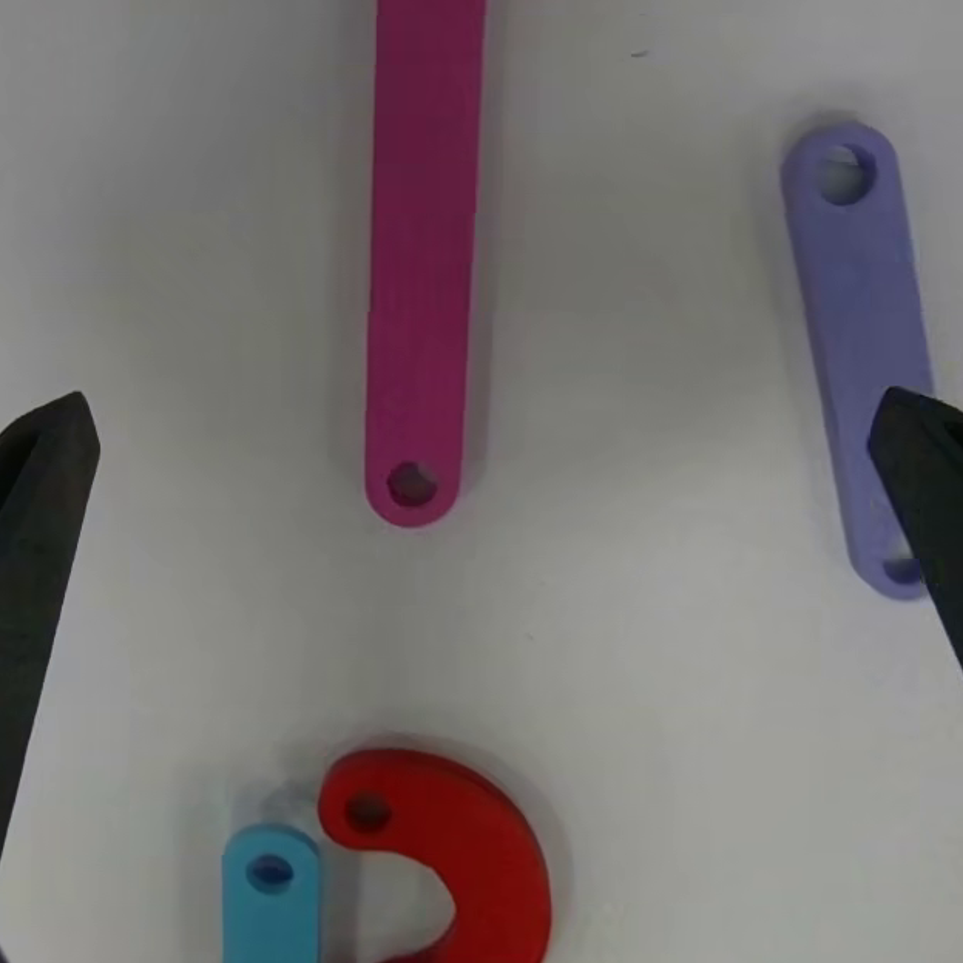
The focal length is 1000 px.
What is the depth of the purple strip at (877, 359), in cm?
17.4
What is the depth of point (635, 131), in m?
0.174
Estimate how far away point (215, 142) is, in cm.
17.7
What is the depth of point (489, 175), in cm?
17.6
